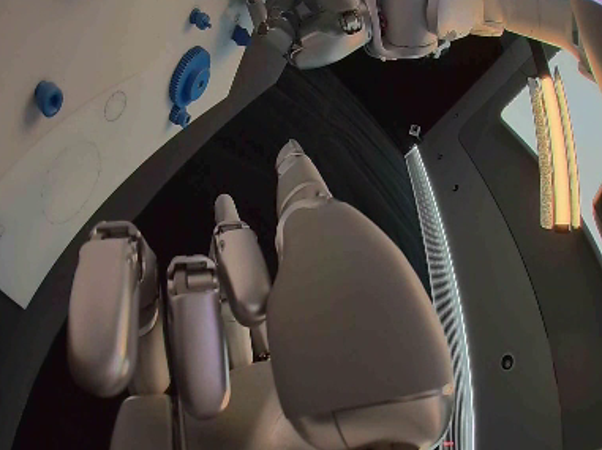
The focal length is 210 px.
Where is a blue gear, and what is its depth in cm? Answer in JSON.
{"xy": [190, 78], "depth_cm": 19.5}
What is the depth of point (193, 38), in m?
0.175
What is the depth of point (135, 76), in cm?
13.4
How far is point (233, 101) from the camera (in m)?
0.445
